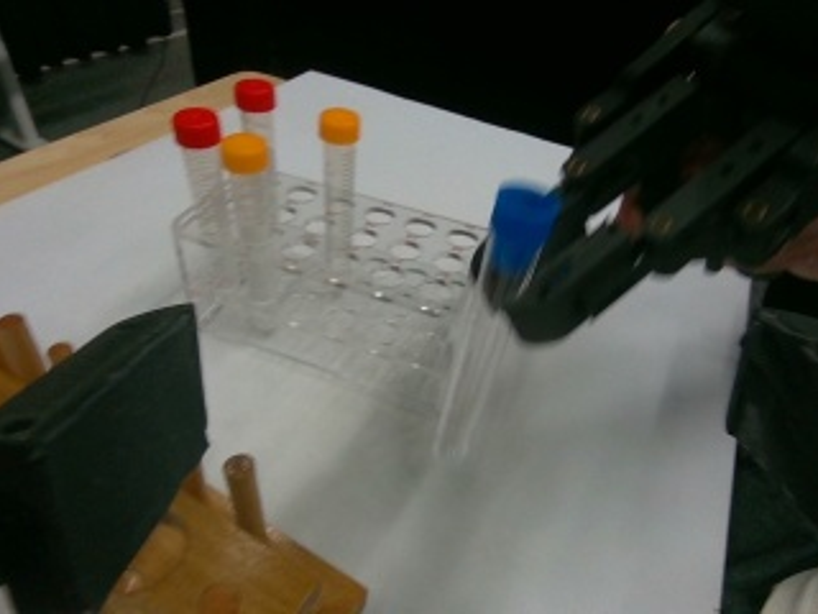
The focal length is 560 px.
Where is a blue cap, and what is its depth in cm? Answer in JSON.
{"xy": [527, 205], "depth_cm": 14.2}
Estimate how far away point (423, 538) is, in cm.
24.5
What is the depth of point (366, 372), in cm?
30.6
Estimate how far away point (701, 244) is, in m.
0.149
